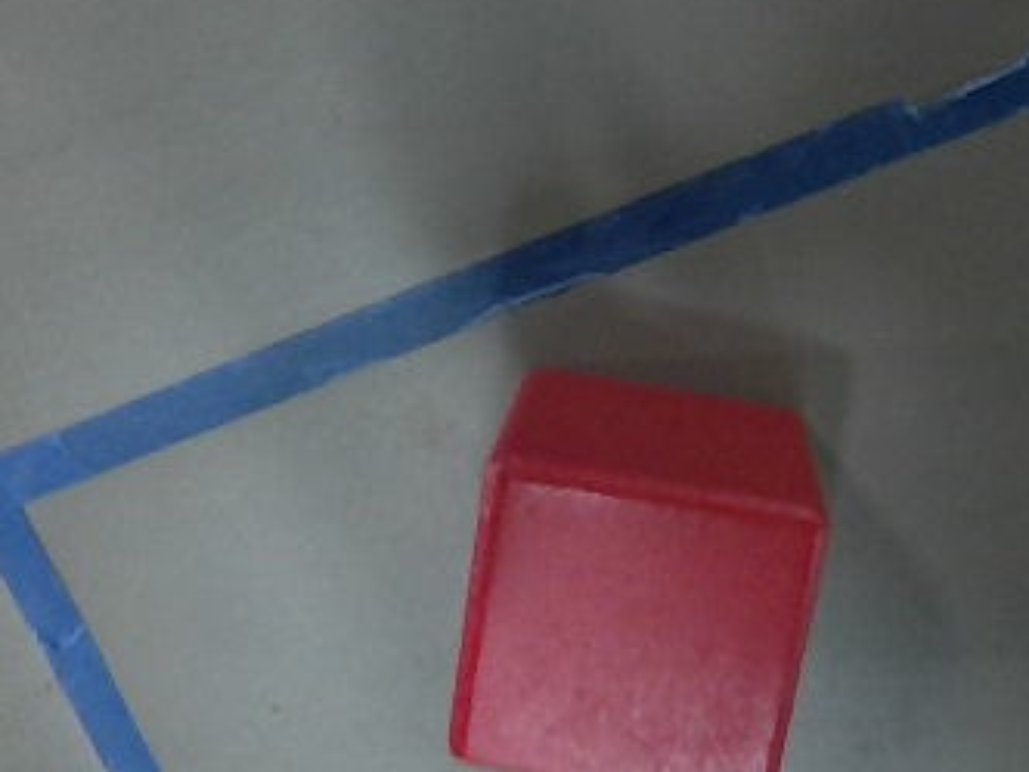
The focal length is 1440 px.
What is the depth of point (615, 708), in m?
0.213
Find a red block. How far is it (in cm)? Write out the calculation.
Position in the image: (652, 528)
Edge pixels: (474, 561), (808, 617)
Apparent size = sqrt((808 - 474)^2 + (617 - 561)^2) = 339 px
Actual size ≈ 4.9 cm
Distance from the camera = focal length * actual size / apparent size = 1440 * 4.9 / 339 = 20.8 cm
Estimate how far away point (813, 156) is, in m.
0.233
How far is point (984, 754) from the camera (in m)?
0.260
